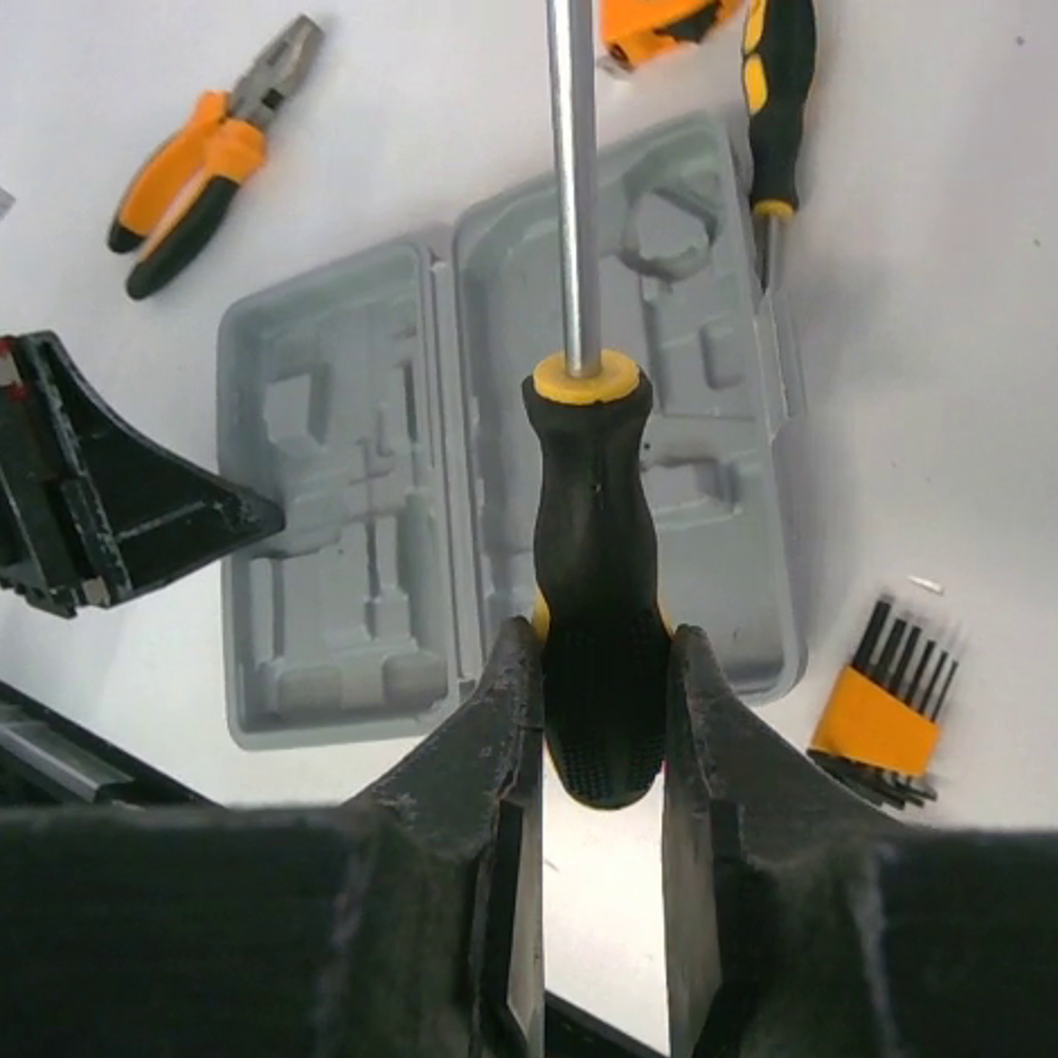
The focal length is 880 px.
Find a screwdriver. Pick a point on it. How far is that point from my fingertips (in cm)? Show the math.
Where the fingertips would meet: pixel (612, 639), depth ≈ 14.9 cm
Screwdriver: pixel (599, 624), depth ≈ 13.0 cm
Forward = object depth − fingertip depth = 13.0 − 14.9 = -1.9 cm
Right of the fingertips ≈ -0.2 cm
Down from the fingertips ≈ -0.4 cm
Straight-line distance = √(forward² + right² + down²) = √((-1.9)² + (-0.2)² + (-0.4)²) = 2.0 cm
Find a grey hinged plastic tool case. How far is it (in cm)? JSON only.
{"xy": [370, 392], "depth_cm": 37.8}
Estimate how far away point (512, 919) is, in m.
0.054
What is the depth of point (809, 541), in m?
0.294
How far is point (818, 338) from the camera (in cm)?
30.2
